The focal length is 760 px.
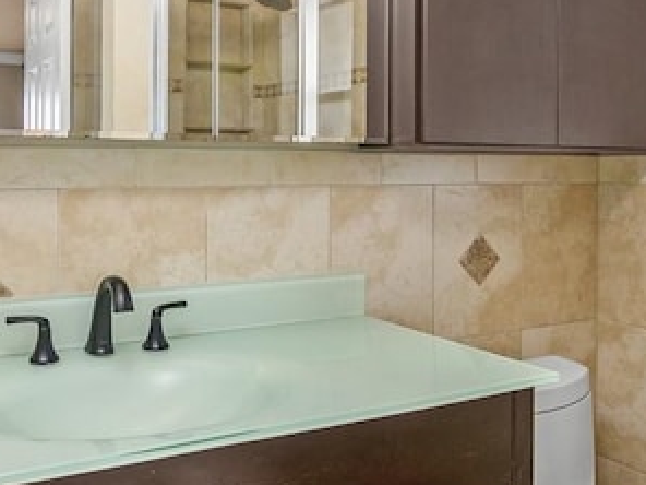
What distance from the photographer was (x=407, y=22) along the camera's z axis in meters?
1.51

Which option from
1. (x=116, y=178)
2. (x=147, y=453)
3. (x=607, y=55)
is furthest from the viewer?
(x=607, y=55)

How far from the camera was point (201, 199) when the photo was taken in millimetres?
1593

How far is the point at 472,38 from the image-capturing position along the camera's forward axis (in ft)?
5.11

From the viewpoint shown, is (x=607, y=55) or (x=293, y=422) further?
(x=607, y=55)

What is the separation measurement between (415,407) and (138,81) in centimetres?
73

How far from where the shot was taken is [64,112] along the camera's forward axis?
1263 millimetres

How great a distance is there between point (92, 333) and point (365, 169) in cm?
75

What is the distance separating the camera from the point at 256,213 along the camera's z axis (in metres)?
1.66

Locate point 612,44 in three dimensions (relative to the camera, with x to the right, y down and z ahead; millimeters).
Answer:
(689, -475, 1817)

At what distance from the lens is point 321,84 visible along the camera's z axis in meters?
1.54

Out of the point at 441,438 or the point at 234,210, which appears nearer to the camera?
the point at 441,438

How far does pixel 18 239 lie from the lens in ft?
4.59

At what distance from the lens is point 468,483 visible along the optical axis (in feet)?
4.21

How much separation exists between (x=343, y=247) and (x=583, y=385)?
26.2 inches

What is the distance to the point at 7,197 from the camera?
1383 mm

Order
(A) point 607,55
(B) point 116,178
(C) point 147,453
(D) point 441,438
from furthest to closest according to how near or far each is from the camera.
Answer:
(A) point 607,55, (B) point 116,178, (D) point 441,438, (C) point 147,453

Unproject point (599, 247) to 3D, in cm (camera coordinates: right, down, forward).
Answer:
(78, 1, 222)

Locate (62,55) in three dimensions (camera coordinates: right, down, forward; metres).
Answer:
(-0.45, -0.32, 1.26)

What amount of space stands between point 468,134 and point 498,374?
0.51 m

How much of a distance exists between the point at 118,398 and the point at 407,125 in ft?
2.48

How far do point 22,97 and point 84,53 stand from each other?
0.13m
